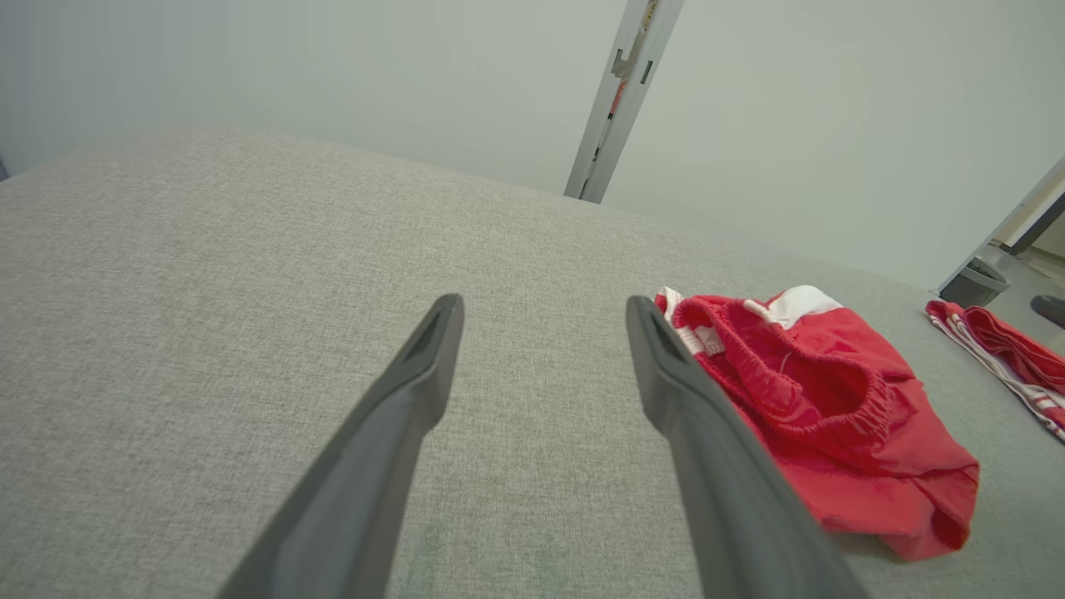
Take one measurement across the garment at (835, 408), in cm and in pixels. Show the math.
Physical size ≈ 16.4 cm
Endpoints: (756, 302), (944, 552)
Apparent size = √((944 − 756)² + (552 − 302)²) = 313 px
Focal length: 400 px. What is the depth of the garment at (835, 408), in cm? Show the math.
Depth = focal length × physical size ÷ apparent size = 400 × 16.4 ÷ 313 = 21.0 cm
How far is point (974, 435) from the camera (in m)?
0.29
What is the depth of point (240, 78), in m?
0.60
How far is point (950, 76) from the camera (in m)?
0.69
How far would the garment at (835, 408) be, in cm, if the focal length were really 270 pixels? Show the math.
Depth = focal length × physical size ÷ apparent size = 270 × 16.4 ÷ 313 = 14.1 cm
